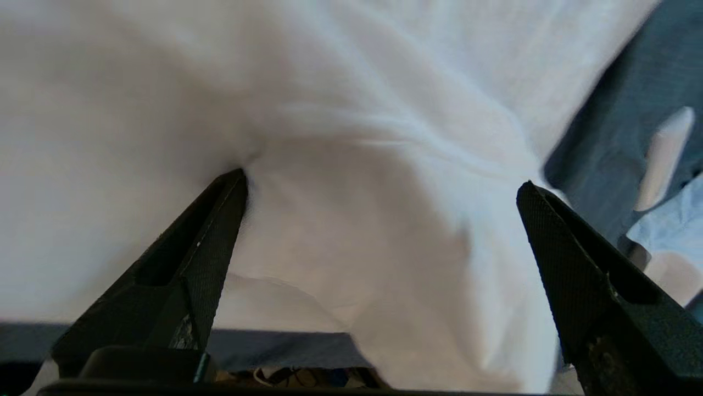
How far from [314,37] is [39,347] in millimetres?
183

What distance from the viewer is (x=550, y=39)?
183mm

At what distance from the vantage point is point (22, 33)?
0.08 m

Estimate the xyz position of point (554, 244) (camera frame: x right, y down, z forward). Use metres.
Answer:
(0.059, 0.013, 0.103)

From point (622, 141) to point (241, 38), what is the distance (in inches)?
15.20

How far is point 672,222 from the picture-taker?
1.938 ft

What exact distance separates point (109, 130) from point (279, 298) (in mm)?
99

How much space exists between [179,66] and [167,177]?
0.124 ft

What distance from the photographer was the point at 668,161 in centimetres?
46.3

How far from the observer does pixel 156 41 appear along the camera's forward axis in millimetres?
92

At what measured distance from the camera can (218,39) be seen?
0.10 meters

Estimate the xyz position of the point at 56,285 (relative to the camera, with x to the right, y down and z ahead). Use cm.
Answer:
(-9.4, 2.8, 11.3)

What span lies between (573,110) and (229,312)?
0.24m

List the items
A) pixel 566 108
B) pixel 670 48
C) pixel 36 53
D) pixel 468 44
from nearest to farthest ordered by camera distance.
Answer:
pixel 36 53 → pixel 468 44 → pixel 566 108 → pixel 670 48

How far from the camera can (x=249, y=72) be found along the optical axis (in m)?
0.10

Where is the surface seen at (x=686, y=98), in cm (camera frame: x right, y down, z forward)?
(38.2, -11.3, 40.5)

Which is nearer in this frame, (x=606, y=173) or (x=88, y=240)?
(x=88, y=240)

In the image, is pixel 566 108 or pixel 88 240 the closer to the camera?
pixel 88 240

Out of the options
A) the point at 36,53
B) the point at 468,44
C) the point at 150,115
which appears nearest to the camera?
the point at 36,53

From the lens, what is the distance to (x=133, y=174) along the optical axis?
11.2cm

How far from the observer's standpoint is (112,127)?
0.333ft

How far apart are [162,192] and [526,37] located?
174 millimetres
